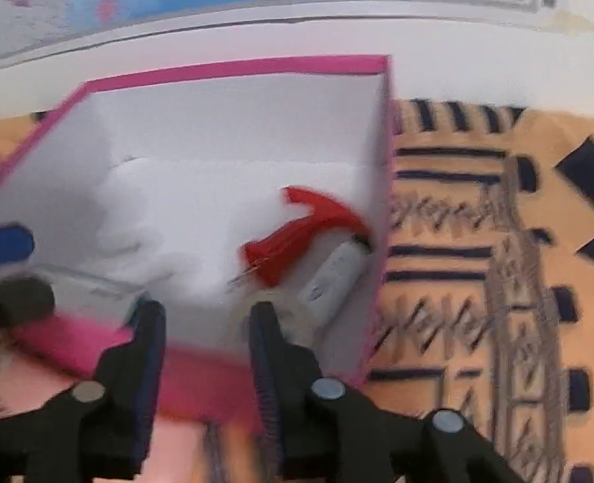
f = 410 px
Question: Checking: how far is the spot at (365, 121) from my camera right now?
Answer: 31.5 cm.

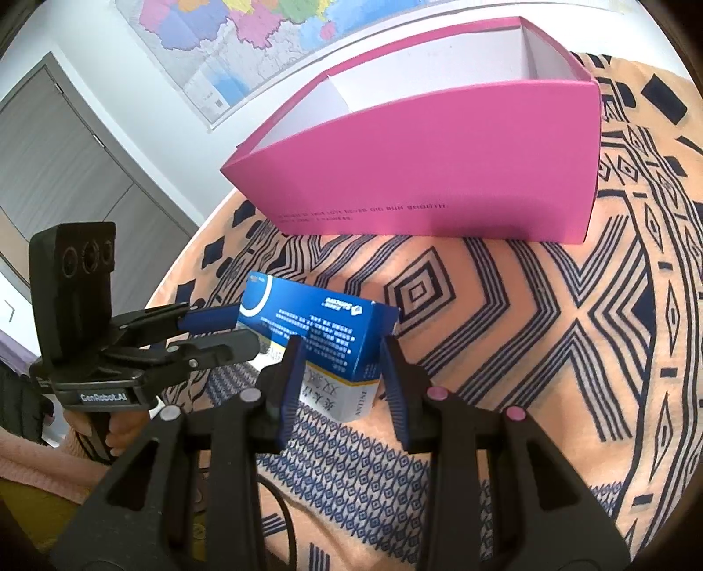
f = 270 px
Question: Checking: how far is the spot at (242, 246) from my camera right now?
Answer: 33.6 cm.

